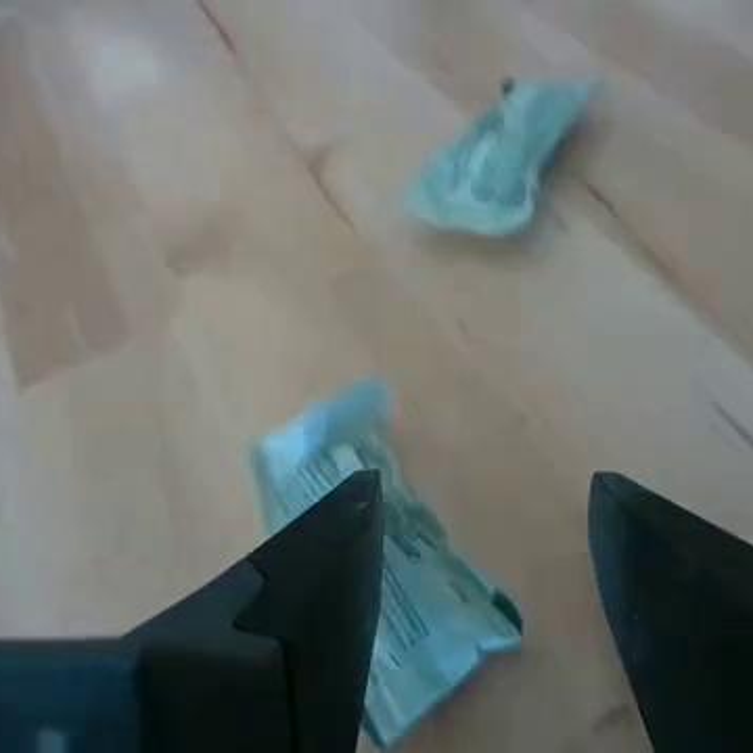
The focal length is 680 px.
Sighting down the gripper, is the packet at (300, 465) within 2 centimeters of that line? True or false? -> false
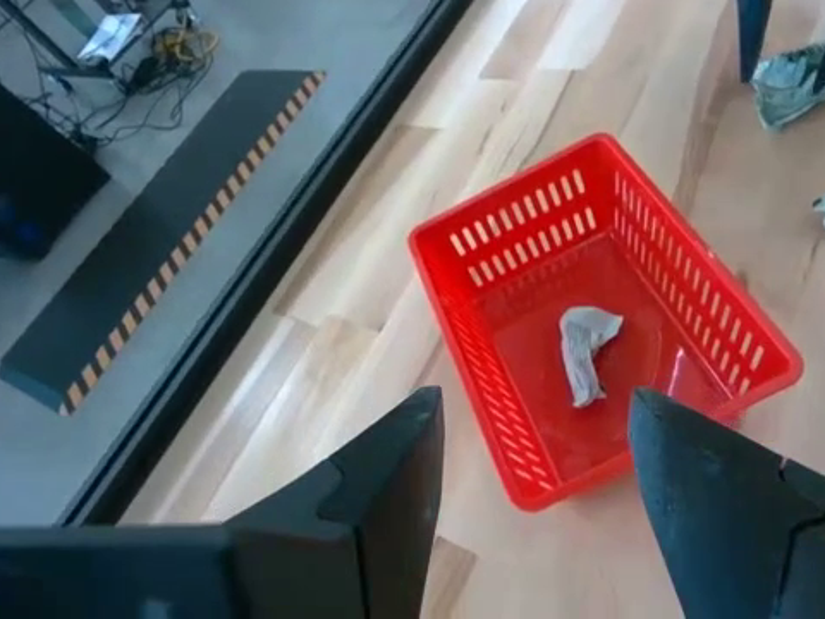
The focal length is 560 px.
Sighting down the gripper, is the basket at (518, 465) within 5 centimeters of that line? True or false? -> false
